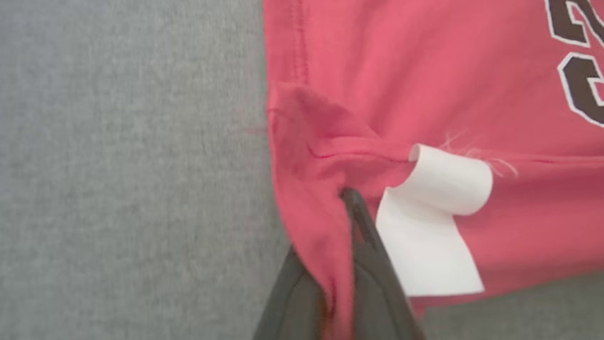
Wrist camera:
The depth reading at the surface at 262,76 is 0.146 meters.
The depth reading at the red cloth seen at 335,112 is 0.116 meters.
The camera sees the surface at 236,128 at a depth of 0.136 meters.
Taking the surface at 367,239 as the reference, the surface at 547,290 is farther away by 0.045 meters.
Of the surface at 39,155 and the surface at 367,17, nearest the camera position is the surface at 39,155.
